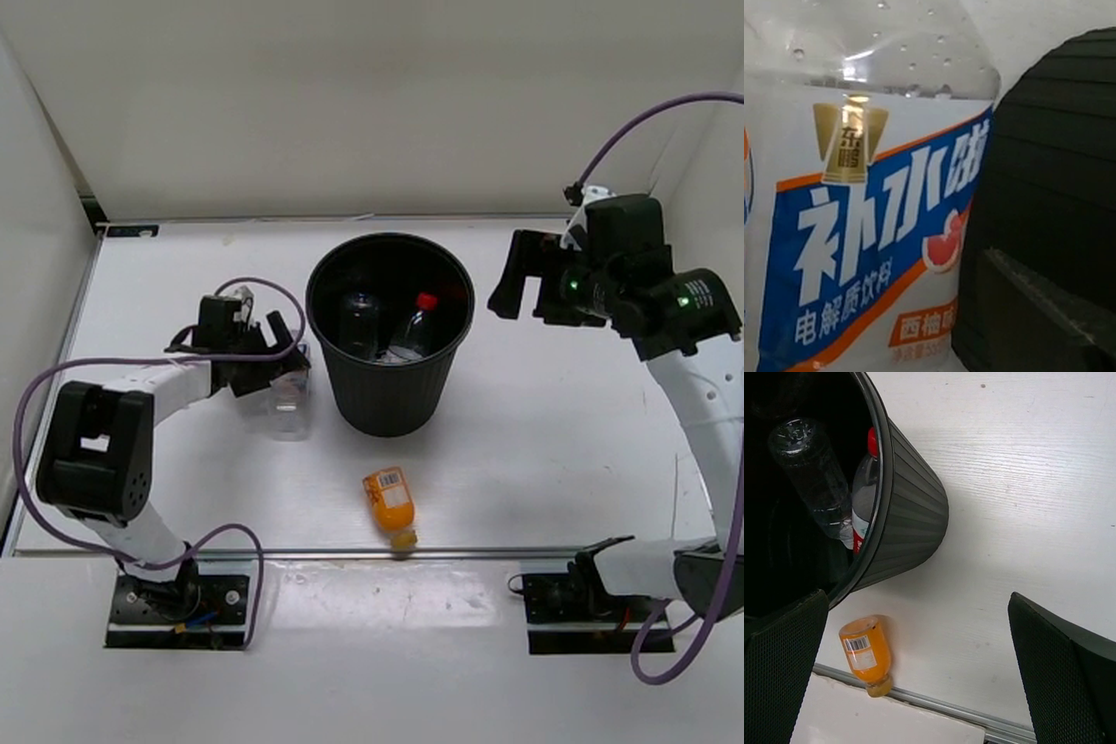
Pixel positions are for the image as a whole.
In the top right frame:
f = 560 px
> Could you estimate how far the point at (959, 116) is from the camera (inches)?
4.9 inches.
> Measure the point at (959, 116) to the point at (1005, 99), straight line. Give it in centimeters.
11.1 centimeters.
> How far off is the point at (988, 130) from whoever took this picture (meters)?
0.138 meters.
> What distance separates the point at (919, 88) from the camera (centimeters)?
11.6 centimeters.
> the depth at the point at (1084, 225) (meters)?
0.183 meters.
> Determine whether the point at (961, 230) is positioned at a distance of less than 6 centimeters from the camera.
No.
